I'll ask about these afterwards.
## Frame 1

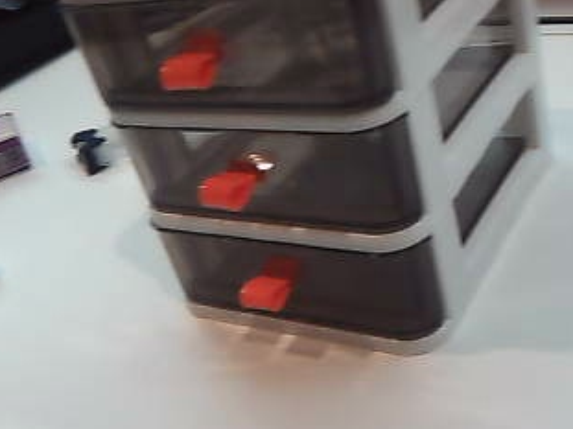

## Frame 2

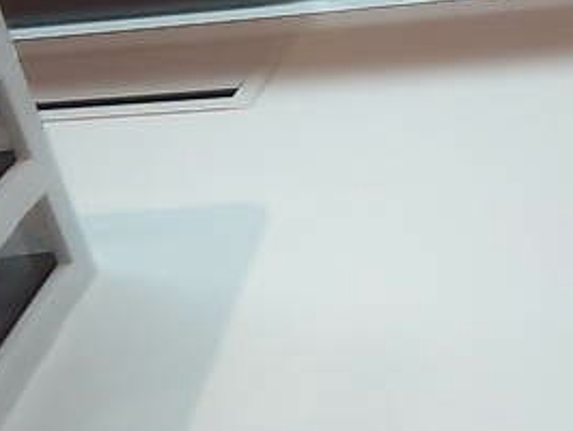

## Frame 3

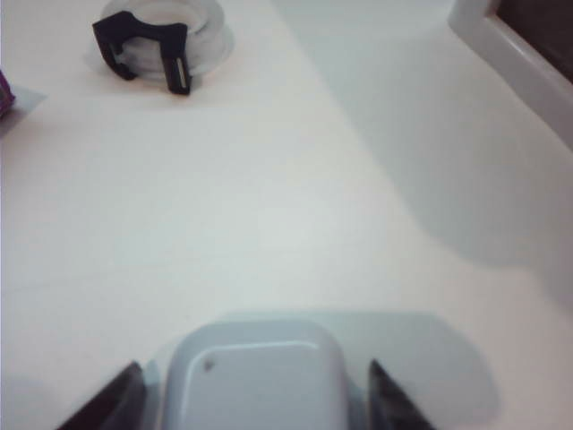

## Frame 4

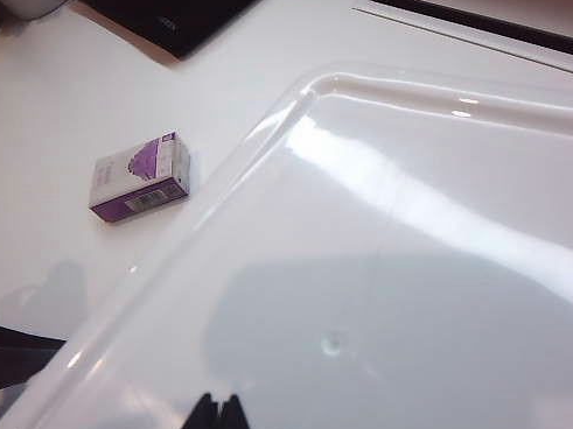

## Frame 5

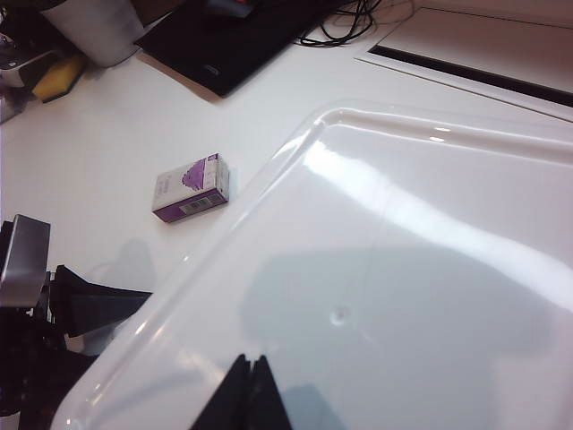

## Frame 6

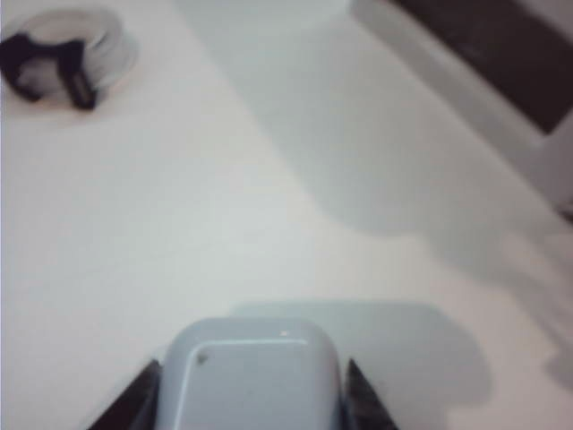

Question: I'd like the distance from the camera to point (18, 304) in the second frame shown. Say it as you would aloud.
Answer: thirty-nine centimetres

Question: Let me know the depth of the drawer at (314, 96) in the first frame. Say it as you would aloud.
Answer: twenty-eight centimetres

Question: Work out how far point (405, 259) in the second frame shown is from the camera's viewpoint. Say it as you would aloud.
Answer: forty-one centimetres

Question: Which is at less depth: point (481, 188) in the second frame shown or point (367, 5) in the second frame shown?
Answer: point (481, 188) in the second frame shown

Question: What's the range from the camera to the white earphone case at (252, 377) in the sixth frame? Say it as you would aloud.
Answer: nine centimetres

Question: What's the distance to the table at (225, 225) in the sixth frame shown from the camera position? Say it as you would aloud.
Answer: fourteen centimetres

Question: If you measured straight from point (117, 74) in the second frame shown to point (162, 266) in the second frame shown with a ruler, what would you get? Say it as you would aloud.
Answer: twenty-six centimetres

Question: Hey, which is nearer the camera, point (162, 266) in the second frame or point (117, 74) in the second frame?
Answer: point (162, 266) in the second frame

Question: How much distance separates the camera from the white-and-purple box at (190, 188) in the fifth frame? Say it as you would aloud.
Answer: forty centimetres

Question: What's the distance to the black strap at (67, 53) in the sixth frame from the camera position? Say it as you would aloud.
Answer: sixteen centimetres

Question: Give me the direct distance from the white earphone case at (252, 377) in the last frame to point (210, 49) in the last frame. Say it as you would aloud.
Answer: fifteen centimetres

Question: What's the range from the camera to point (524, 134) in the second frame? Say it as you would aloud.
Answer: forty-eight centimetres

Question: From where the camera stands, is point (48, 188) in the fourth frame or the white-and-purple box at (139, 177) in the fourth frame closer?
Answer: the white-and-purple box at (139, 177) in the fourth frame

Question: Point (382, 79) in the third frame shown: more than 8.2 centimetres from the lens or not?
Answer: yes

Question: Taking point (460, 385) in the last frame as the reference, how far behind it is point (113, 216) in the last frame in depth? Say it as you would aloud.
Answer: two centimetres

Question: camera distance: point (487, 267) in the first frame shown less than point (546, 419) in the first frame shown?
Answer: no

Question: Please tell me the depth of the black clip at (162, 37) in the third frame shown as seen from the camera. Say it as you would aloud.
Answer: fifteen centimetres

